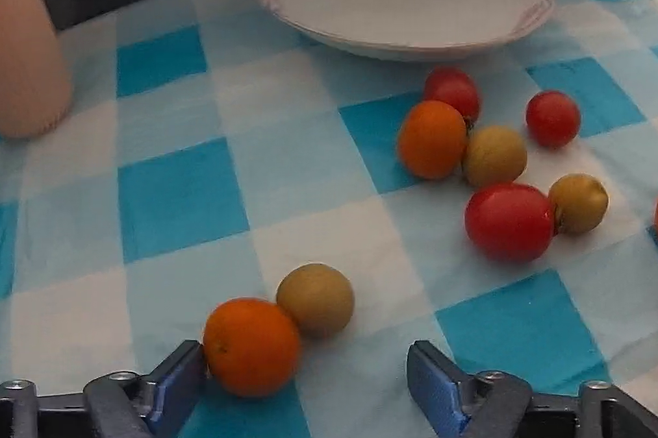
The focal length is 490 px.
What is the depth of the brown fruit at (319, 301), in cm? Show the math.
True size ≈ 2.6 cm
Edge pixels: (293, 270), (343, 328)
Apparent size = √((343 - 293)² + (328 - 270)²) = 77 px
Depth = focal length × true size / apparent size = 490 × 2.6 / 77 = 16.5 cm
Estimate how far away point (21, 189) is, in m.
0.222
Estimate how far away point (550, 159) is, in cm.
20.7
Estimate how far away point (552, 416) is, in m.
0.086
